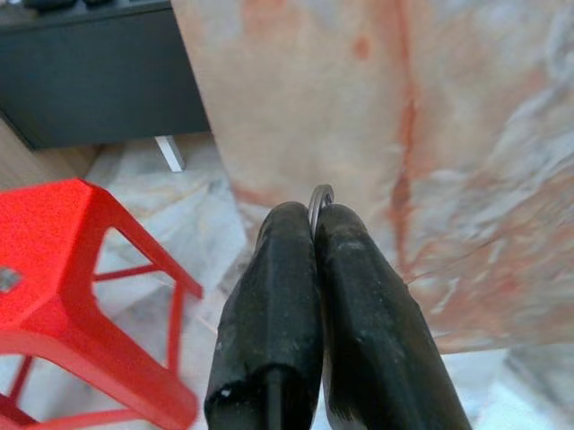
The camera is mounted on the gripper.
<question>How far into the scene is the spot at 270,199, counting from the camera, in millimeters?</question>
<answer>Around 290 mm.</answer>
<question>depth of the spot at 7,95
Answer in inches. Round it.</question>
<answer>Around 37 in.</answer>
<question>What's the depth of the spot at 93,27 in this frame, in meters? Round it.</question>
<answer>Around 0.82 m.</answer>
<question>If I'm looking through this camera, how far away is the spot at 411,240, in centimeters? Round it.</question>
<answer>Around 32 cm.</answer>
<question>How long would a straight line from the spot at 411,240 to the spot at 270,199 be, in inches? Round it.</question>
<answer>Around 5 in.</answer>
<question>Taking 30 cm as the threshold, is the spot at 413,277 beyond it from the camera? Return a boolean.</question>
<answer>True</answer>
